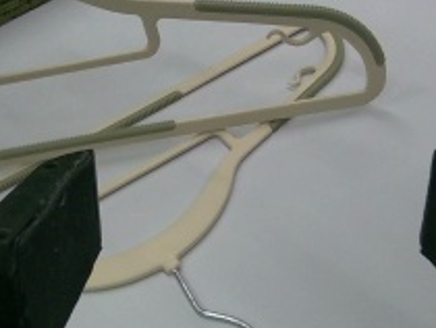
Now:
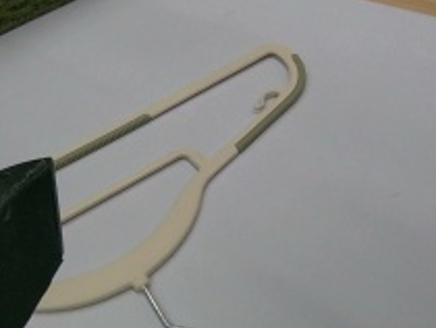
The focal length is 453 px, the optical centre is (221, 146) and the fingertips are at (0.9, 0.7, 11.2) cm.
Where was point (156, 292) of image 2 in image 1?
[187, 276]
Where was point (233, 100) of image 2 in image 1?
[267, 76]
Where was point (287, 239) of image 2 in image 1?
[321, 224]
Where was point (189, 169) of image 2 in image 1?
[221, 148]
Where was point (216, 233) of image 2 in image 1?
[249, 216]
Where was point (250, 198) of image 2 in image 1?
[283, 179]
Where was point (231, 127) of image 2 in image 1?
[265, 105]
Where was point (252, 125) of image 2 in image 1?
[287, 103]
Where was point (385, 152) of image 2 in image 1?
[427, 132]
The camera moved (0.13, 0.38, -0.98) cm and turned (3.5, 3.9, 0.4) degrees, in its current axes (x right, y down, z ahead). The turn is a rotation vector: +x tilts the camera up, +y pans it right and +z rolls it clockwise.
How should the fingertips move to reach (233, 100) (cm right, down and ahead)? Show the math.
Match in image 1: (267, 76)
Lens distortion: small
Corrected for the turn = (267, 76) rotated by (-3.5, -3.9, -0.4) degrees = (235, 104)
Parallax in y = 104 - 100 = 4 px, too small to triangulate
Depth ≈ 34.6 cm
Right of the camera = (x - centre x) * depth / focal length = (233 - 221) * 34.6 / 453 = 0.9 cm
Down from the camera = (y - centre y) * depth / focal length = (100 - 146) * 34.6 / 453 = -3.5 cm
From the fingertips = (right, down, depth) - fingertips = (0.9, -3.5, 34.6) - (0.9, 0.7, 11.2) = (0.0, -4.2, 23.4) cm
Would the fingertips close on that exact spot? no
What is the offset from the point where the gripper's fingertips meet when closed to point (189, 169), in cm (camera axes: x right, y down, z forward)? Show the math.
Match in image 1: (221, 148)
Lens distortion: small
Corrected for the turn = (221, 148) rotated by (-3.5, -3.9, -0.4) degrees = (190, 176)
Parallax in y = 176 - 169 = 7 px, too small to triangulate
Depth ≈ 29.5 cm
Right of the camera = (x - centre x) * depth / focal length = (189 - 221) * 29.5 / 453 = -2.1 cm
Down from the camera = (y - centre y) * depth / focal length = (169 - 146) * 29.5 / 453 = 1.5 cm
From the fingertips = (right, down, depth) - fingertips = (-2.1, 1.5, 29.5) - (0.9, 0.7, 11.2) = (-3.0, 0.8, 18.3) cm
Would the fingertips close on that exact spot? no
